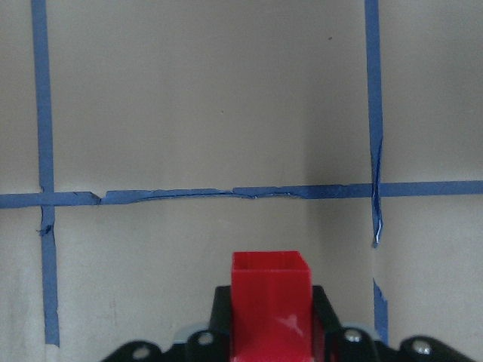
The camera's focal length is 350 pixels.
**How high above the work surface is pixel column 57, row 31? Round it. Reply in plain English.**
Its height is 0 cm.

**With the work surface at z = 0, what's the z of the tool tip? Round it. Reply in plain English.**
The drop is 9 cm.

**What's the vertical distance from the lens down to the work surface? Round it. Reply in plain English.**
It's 25 cm up.

